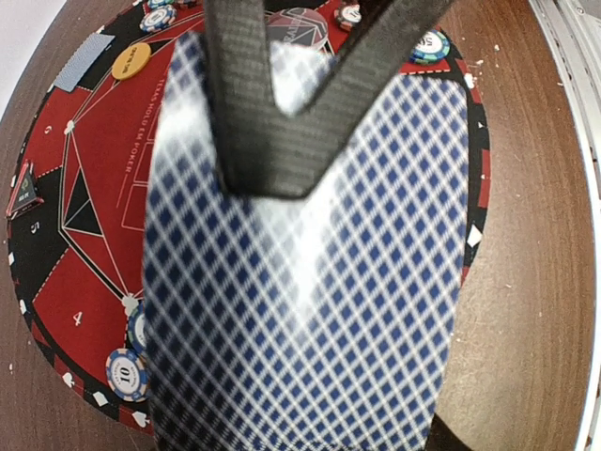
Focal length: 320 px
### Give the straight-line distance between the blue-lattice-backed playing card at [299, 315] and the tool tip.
The blue-lattice-backed playing card at [299, 315] is 53 millimeters away.

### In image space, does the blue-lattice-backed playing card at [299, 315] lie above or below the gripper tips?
In the photo, the blue-lattice-backed playing card at [299, 315] is above the gripper tips.

